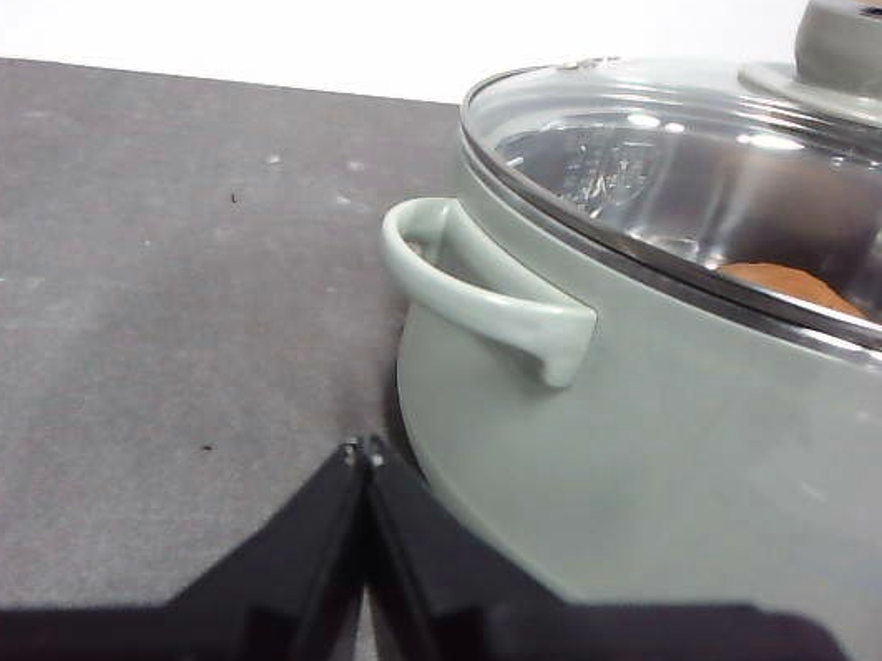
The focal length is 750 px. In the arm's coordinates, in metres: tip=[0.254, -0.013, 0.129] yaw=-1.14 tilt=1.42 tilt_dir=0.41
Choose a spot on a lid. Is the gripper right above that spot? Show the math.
Lid: at (736, 183)
Where the gripper would land: below the image
Error right in the image ≈ 0.167 m
Error up in the image ≈ 0.217 m
Image right, in the arm's axes = (cos(yaw), sin(yaw)) = (cos(-1.14), sin(-1.14)) = (0.418, -0.909)
Image up, in the arm's axes = (-sin(yaw), cos(yaw)) = (0.909, 0.418)
Move = error right × image right + error up × image up = 0.167 × (0.418, -0.909) + 0.217 × (0.909, 0.418) = (0.267, -0.061) m
Goal = tip + move = (0.254, -0.013) + (0.267, -0.061) = (0.521, -0.074) m
Distance to move = √(0.267² + (-0.061)²) = 0.274 m
Lined up (within 0.02 m)? 0.274 ≥ 0.02, so no
